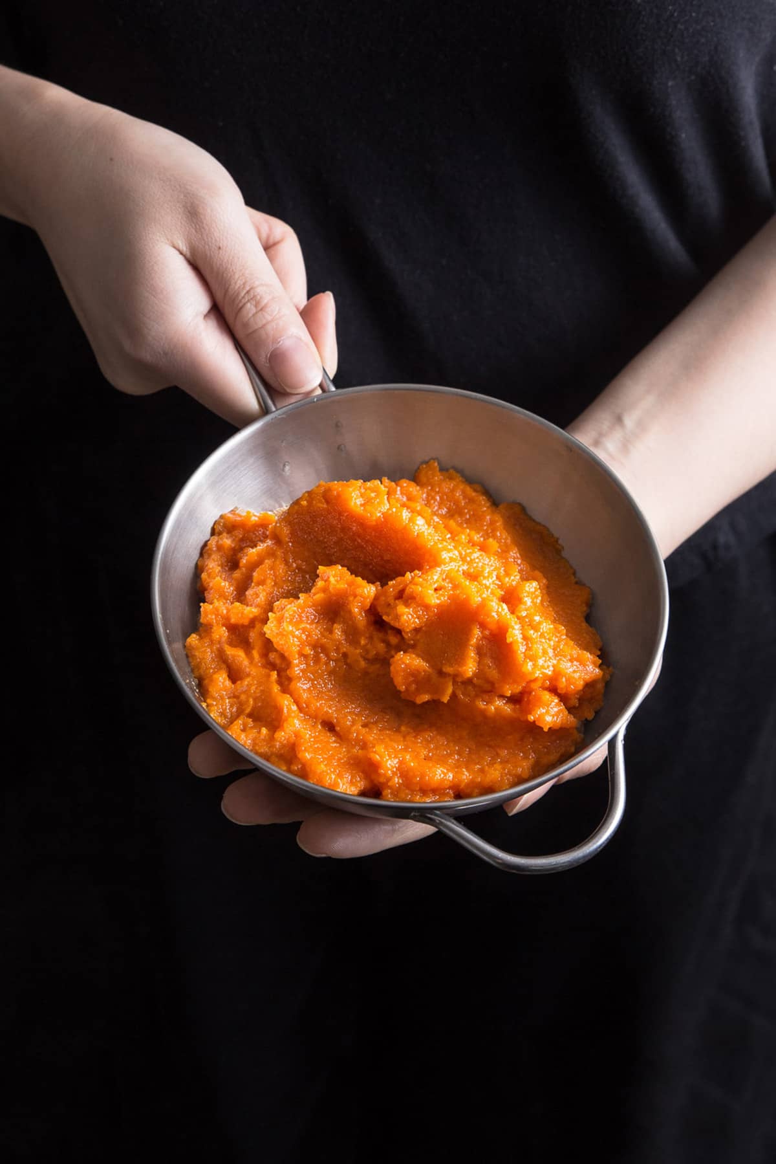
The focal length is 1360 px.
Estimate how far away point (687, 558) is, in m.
0.589
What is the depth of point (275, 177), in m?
0.570
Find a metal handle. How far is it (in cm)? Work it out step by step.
Pixel: (550, 859)
Edges: (464, 847), (623, 801)
Size in the image = sqrt((623 - 464)^2 + (847 - 801)^2) = 166 px
True size: about 5.3 cm
Distance = focal length * true size / size in the image = 1360 * 5.3 / 166 = 43.4 cm
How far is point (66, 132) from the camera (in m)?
0.546
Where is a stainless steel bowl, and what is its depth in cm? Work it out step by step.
Pixel: (486, 461)
Edges: (221, 447), (657, 657)
Size in the image = sqrt((657 - 221)^2 + (657 - 447)^2) = 484 px
True size: about 18.6 cm
Distance = focal length * true size / size in the image = 1360 * 18.6 / 484 = 52.3 cm
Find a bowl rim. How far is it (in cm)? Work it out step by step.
Pixel: (375, 802)
Edges: (151, 575), (657, 666)
Size in the image = sqrt((657 - 151)^2 + (666 - 575)^2) = 514 px
True size: about 16.8 cm
Distance = focal length * true size / size in the image = 1360 * 16.8 / 514 = 44.5 cm
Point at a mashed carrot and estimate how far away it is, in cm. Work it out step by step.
Pixel: (396, 639)
Edges: (204, 607), (605, 674)
Size in the image = sqrt((605 - 204)^2 + (674 - 607)^2) = 407 px
True size: about 14.4 cm
Distance = focal length * true size / size in the image = 1360 * 14.4 / 407 = 48.1 cm
